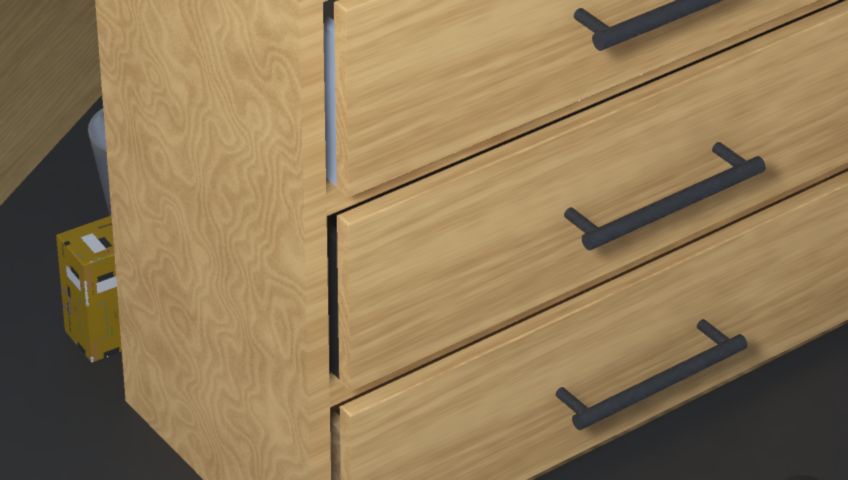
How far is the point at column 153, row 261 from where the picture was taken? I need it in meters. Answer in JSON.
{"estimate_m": 1.76}
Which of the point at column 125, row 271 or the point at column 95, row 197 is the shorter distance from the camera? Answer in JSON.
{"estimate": "point at column 125, row 271"}
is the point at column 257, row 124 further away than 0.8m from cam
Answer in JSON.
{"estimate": true}
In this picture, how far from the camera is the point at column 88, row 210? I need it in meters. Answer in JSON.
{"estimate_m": 2.06}
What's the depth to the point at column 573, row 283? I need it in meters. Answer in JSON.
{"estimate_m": 1.72}
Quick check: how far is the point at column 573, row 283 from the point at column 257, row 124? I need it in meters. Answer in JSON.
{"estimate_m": 0.26}
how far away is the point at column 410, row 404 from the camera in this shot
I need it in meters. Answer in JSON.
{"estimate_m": 1.68}
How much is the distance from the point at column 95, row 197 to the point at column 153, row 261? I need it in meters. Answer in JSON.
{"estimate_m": 0.33}
